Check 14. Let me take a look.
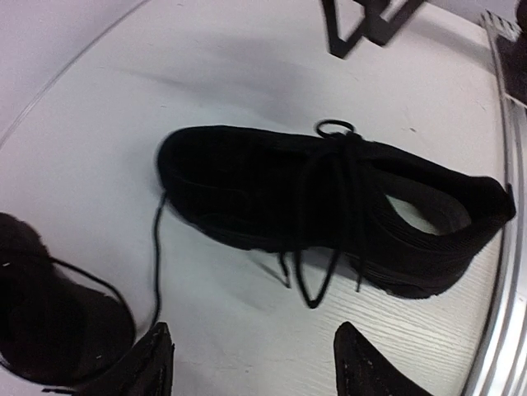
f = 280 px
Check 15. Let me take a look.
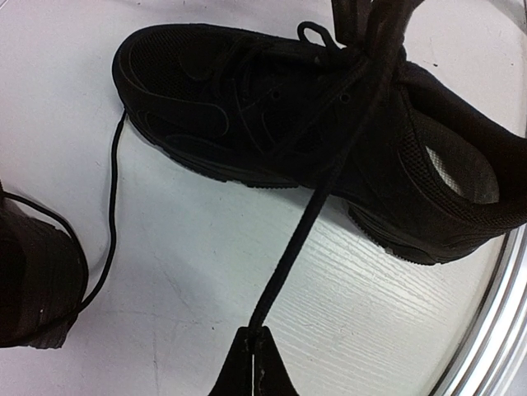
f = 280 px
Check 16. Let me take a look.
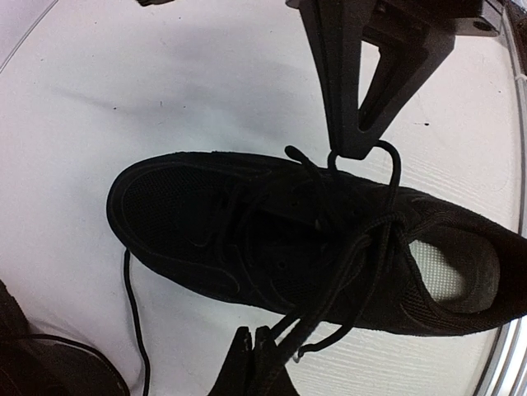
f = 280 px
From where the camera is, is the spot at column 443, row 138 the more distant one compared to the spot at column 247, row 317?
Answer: Yes.
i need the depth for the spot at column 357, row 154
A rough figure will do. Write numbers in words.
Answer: One hundred twenty-nine millimetres.
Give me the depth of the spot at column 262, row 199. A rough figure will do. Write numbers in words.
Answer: One hundred thirty-five millimetres.
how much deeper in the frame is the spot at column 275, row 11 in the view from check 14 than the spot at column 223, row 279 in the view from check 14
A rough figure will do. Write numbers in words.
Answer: One hundred eighty-five millimetres.
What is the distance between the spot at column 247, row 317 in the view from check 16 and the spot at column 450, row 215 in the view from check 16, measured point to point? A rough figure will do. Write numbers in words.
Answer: One hundred fifty millimetres.
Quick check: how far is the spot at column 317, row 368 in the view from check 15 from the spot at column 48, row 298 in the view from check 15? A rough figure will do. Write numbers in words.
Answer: One hundred eighty-eight millimetres.
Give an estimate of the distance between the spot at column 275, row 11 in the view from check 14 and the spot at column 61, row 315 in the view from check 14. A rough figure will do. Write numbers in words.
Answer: Five hundred seven millimetres.
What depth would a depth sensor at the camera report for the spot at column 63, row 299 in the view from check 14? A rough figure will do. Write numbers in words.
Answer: One hundred sixty-four millimetres.
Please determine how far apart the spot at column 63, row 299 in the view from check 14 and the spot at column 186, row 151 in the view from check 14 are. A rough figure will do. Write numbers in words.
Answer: One hundred fifty millimetres.
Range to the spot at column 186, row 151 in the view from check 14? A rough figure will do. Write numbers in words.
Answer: Two hundred fourteen millimetres.
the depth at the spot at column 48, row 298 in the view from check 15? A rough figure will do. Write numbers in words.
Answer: One hundred thirty-three millimetres.
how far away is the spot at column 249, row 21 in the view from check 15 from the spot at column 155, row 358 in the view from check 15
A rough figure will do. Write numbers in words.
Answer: Two hundred eighty-seven millimetres.
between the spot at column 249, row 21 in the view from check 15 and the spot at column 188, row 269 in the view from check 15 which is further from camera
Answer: The spot at column 249, row 21 in the view from check 15.
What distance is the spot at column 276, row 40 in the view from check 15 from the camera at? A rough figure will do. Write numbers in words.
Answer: One hundred thirty-four millimetres.
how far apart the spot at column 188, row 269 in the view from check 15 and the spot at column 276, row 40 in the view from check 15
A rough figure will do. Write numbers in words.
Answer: One hundred fifty-four millimetres.
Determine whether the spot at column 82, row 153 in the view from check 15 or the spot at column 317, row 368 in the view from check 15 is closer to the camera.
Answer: The spot at column 317, row 368 in the view from check 15.
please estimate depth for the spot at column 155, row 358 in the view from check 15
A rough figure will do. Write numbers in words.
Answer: One hundred seventy-two millimetres.
